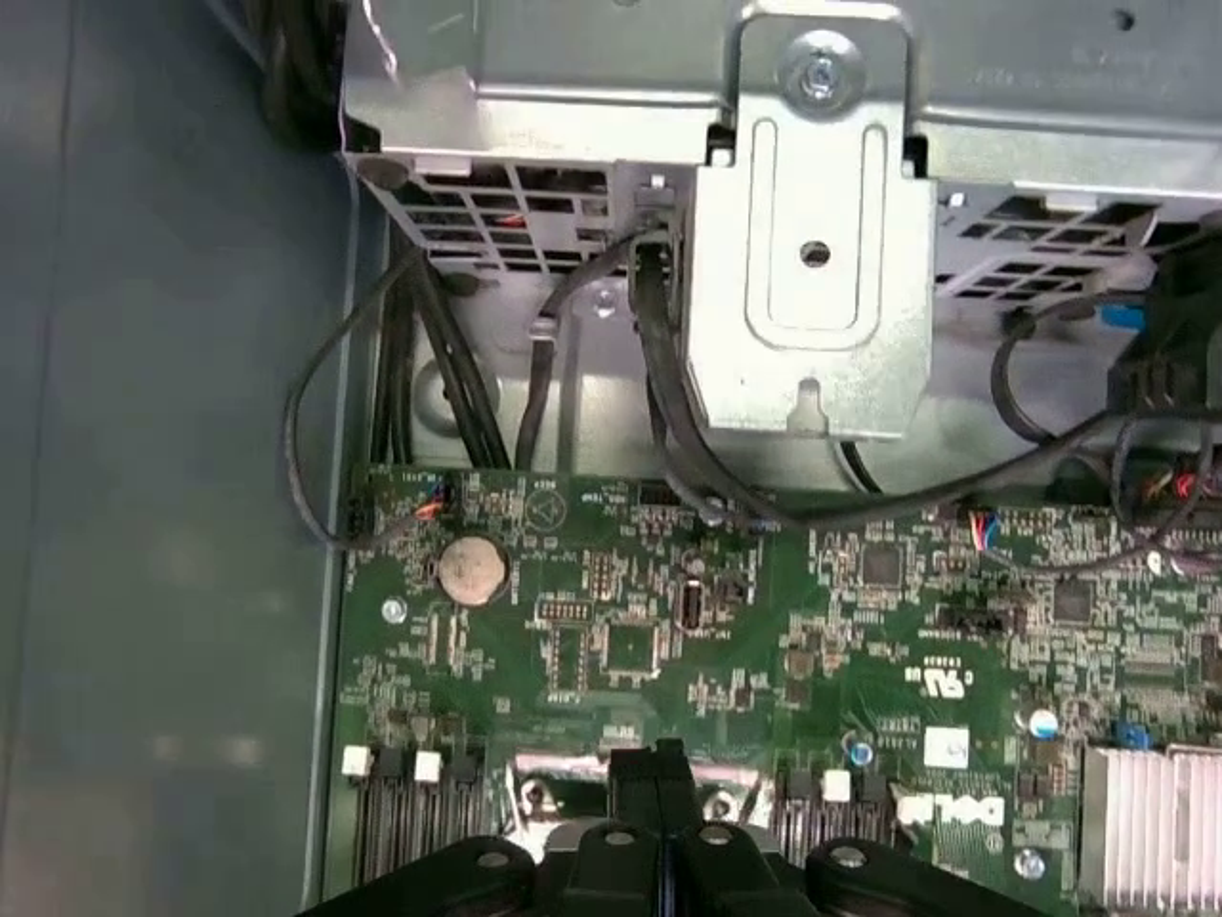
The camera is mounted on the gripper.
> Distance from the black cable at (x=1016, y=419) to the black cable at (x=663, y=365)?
0.119 metres
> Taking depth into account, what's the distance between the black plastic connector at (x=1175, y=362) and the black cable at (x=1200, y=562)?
0.095 metres
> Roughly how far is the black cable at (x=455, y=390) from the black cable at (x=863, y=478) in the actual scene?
0.130 metres
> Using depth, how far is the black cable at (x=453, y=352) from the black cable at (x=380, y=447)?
0.038 metres
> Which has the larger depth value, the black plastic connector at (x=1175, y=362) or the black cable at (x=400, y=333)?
the black cable
